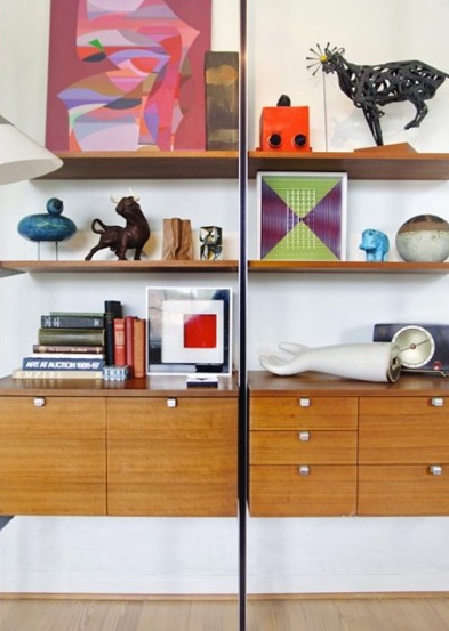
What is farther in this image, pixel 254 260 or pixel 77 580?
pixel 77 580

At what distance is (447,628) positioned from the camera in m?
1.99

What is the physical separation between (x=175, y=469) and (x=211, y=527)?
1.83ft

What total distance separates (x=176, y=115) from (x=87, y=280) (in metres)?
0.75

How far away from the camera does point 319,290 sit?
6.99 feet

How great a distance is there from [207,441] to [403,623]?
1.05 m

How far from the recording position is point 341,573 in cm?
220

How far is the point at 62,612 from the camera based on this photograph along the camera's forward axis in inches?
83.5

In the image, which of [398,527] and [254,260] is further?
[398,527]

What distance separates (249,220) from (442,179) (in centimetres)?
81

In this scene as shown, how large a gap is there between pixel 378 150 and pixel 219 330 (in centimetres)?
88

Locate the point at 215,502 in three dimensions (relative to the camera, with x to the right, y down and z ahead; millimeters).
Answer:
(-28, 609, 1781)

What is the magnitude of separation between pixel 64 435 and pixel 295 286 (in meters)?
1.02

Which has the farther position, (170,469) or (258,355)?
(258,355)

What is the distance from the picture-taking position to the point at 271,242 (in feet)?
6.44

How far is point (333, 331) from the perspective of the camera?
2.14 metres

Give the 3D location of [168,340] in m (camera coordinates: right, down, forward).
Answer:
(-0.21, 0.09, 2.02)

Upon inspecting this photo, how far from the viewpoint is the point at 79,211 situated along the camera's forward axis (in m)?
2.13

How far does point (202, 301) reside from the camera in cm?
203

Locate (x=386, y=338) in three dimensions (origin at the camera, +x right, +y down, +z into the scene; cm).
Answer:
(64, 9, 207)

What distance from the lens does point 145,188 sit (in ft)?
6.94
